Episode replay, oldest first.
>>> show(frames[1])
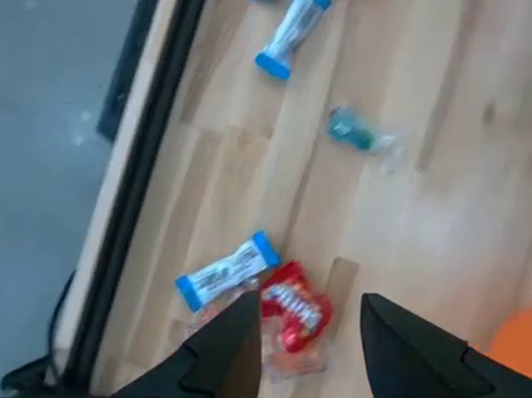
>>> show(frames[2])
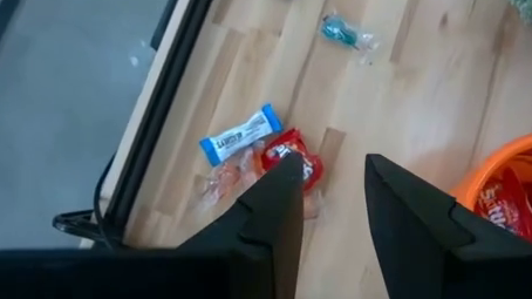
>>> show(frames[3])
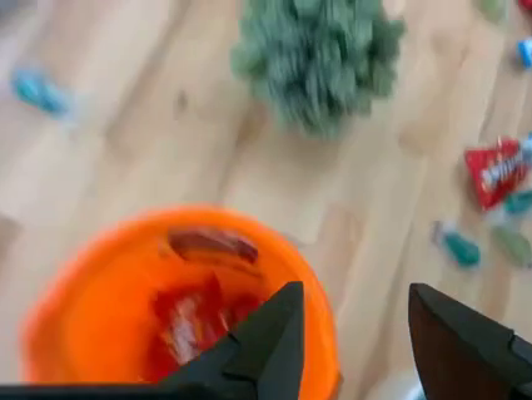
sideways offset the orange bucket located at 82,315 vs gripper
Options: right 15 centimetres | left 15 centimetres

left 15 centimetres

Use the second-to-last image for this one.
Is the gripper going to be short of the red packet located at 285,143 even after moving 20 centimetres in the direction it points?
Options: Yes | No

Yes

